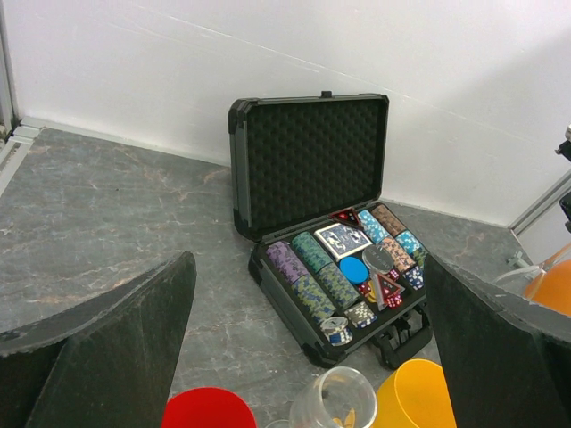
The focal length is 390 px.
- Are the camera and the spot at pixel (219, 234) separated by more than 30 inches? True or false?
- False.
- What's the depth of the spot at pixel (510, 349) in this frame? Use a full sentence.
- The depth at the spot at pixel (510, 349) is 3.1 inches.
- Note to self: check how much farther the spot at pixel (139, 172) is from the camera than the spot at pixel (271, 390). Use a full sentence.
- The depth gap between the spot at pixel (271, 390) and the farther spot at pixel (139, 172) is 7.4 inches.
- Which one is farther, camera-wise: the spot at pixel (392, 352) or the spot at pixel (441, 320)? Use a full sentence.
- Between the spot at pixel (392, 352) and the spot at pixel (441, 320), the greater distance from the camera belongs to the spot at pixel (392, 352).
